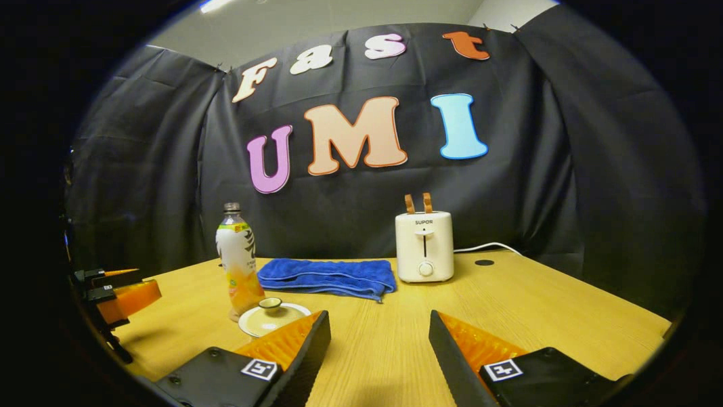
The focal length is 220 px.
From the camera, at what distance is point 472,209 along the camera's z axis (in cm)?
65.6

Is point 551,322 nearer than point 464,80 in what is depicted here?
Yes

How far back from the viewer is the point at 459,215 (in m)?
0.67

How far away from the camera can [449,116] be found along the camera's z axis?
28.29 inches

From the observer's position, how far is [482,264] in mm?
502

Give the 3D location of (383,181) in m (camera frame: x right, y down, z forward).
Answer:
(0.083, -0.097, 0.820)

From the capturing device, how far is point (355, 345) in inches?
8.77

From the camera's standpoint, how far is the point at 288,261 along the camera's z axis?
547mm

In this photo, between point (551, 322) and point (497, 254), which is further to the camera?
point (497, 254)

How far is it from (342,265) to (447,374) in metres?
0.48

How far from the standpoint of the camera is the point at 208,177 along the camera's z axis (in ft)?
3.87

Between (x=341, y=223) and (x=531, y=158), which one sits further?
(x=341, y=223)

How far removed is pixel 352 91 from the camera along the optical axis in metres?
0.90

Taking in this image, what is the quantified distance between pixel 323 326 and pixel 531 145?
2.768ft

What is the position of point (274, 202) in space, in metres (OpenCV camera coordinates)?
(-0.418, -0.010, 0.980)

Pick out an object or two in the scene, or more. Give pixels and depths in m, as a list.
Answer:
- bottle (237, 263): 0.287 m
- folded blue towel (327, 276): 0.450 m

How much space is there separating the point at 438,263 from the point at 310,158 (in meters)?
0.75

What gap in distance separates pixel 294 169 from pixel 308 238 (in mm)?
360
